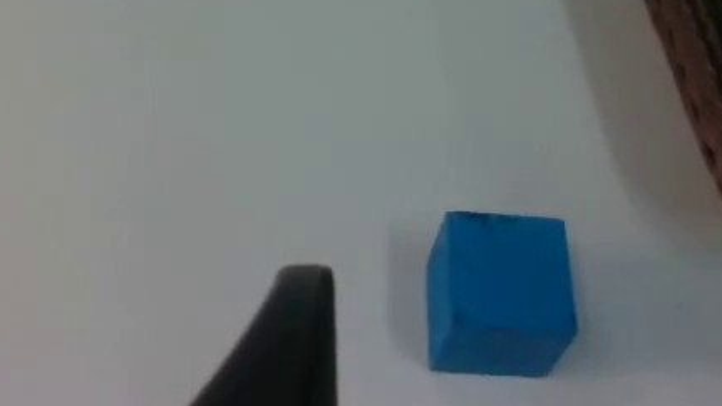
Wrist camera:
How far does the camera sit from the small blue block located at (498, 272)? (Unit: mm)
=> about 407 millimeters
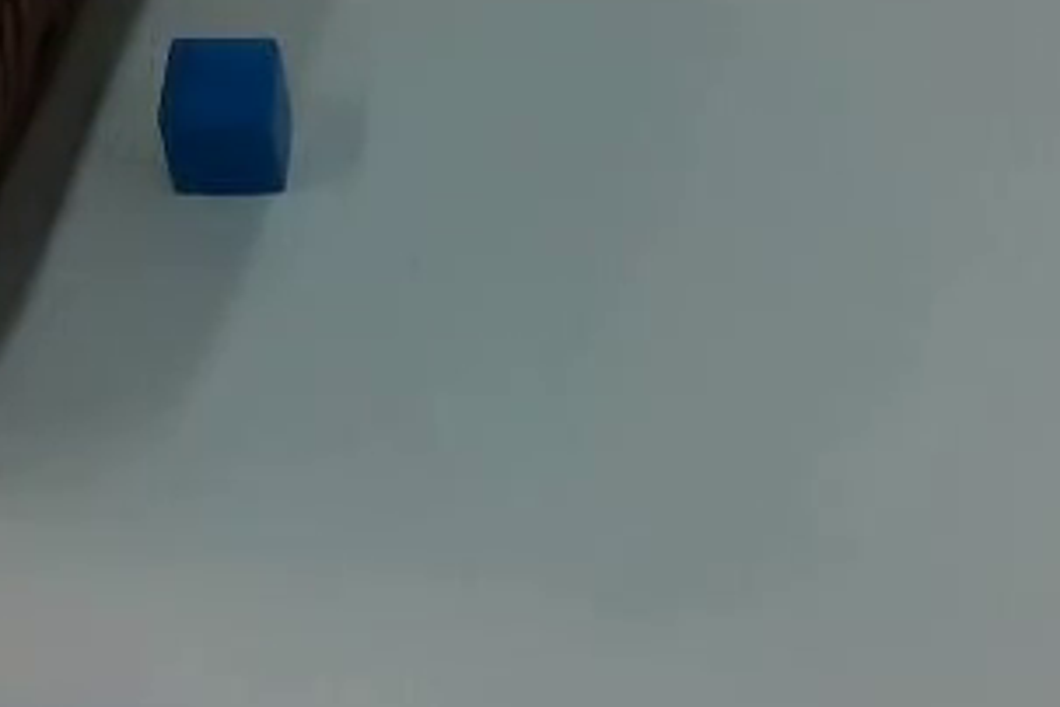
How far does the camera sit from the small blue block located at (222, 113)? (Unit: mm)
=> about 527 millimeters
